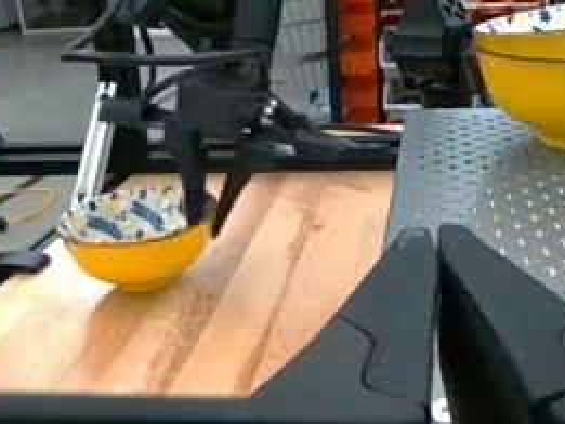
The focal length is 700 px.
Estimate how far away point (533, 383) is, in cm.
6.1
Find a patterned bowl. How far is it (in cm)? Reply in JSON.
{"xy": [130, 241], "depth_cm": 50.3}
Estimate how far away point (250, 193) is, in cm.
74.3
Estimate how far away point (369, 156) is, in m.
0.793
